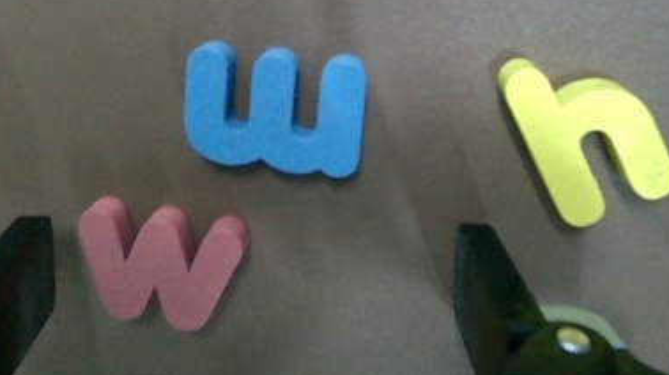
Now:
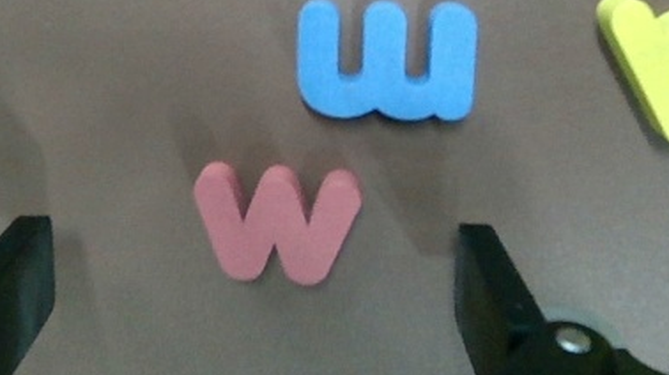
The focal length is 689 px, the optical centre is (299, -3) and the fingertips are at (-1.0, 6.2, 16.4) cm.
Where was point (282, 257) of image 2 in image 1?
[162, 300]
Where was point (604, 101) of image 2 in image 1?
[498, 170]
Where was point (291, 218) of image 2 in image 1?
[172, 262]
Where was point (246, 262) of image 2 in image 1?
[127, 303]
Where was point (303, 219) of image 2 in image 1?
[184, 264]
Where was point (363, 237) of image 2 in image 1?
[247, 288]
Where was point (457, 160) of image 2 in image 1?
[344, 217]
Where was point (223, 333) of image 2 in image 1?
[106, 371]
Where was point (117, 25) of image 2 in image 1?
[21, 53]
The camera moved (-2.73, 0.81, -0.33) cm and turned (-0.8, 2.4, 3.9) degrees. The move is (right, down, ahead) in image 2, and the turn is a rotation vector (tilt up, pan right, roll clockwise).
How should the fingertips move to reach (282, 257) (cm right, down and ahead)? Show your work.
In image 1: (162, 300)
Lens distortion: small
Without the rotation = (162, 300) rotated by (0.8, -2.4, -3.9) degrees = (153, 301)
Parallax in x = 153 - 282 = -129 px
Pixels from centre = 153 - 299 = -146 px
Depth = (focal length × move right - pixels from centre × move ahead) / parallax = (689 × (-2.73) - (-146) × (-0.33)) / (-129) = (-1880.97 - 48.18) / (-129) = -1929.15 / (-129) = 15.0 cm
Right of the camera = (x - centre x) × depth / focal length = (282 - 299) × 15.0 / 689 = -0.4 cm
Down from the camera = (y - centre y) × depth / focal length = (257 - (-3)) × 15.0 / 689 = 5.7 cm
From the fingertips = (right, down, depth) - fingertips = (-0.4, 5.7, 15.0) - (-1.0, 6.2, 16.4) = (0.6, -0.5, -1.4) cm
Would the fingertips close on that exact spot? yes
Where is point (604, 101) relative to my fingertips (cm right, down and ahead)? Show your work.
In image 1: (498, 170)
Lens distortion: small
Without the rotation = (498, 170) rotated by (0.8, -2.4, -3.9) degrees = (477, 145)
Parallax in x = 477 - 604 = -127 px
Pixels from centre = 477 - 299 = 178 px
Depth = (focal length × move right - pixels from centre × move ahead) / parallax = (689 × (-2.73) - 178 × (-0.33)) / (-127) = (-1880.97 - (-58.74)) / (-127) = -1822.23 / (-127) = 14.3 cm
Right of the camera = (x - centre x) × depth / focal length = (604 - 299) × 14.3 / 689 = 6.3 cm
Down from the camera = (y - centre y) × depth / focal length = (101 - (-3)) × 14.3 / 689 = 2.2 cm
From the fingertips = (right, down, depth) - fingertips = (6.3, 2.2, 14.3) - (-1.0, 6.2, 16.4) = (7.3, -4.0, -2.1) cm
Would the fingertips close on that exact spot? no
